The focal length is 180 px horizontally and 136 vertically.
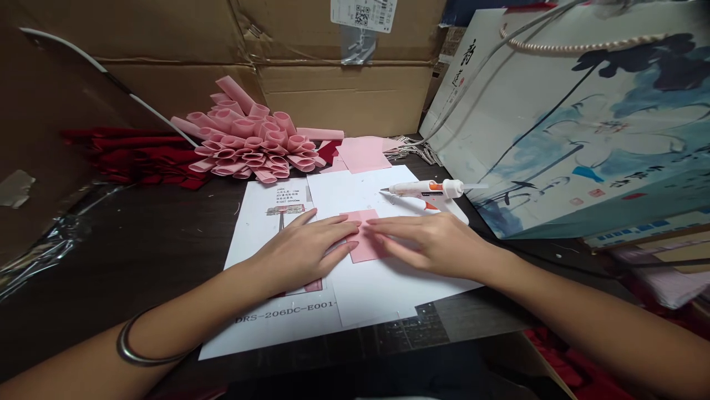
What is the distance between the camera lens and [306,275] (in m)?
0.182

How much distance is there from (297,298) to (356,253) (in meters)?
0.092

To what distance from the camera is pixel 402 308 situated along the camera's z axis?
7.64 inches

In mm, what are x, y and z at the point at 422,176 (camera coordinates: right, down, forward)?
(139, -67, 361)

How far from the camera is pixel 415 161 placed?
397mm

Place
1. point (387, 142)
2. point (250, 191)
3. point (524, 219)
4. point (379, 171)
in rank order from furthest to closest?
point (387, 142)
point (379, 171)
point (250, 191)
point (524, 219)

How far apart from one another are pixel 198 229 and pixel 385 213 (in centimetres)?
27.6

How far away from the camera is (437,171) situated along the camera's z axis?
37.6 cm

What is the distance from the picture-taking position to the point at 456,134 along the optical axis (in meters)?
0.342

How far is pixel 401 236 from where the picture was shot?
18.4 centimetres

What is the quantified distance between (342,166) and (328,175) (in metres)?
0.041

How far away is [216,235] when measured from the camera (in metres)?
0.250

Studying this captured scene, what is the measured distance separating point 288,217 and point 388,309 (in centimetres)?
20.2

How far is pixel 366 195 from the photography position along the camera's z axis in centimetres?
31.2

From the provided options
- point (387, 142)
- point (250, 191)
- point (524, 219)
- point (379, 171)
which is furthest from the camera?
point (387, 142)

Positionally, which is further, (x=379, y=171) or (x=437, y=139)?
(x=437, y=139)

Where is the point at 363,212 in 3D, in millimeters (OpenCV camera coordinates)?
(14, 25, 286)

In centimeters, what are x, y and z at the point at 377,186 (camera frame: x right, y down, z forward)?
(4.2, -3.5, 32.9)

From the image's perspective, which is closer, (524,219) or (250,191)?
(524,219)

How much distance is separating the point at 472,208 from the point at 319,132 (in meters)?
0.360

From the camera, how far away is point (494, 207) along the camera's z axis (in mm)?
266

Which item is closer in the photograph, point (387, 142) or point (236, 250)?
point (236, 250)

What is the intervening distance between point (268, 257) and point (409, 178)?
11.65 inches
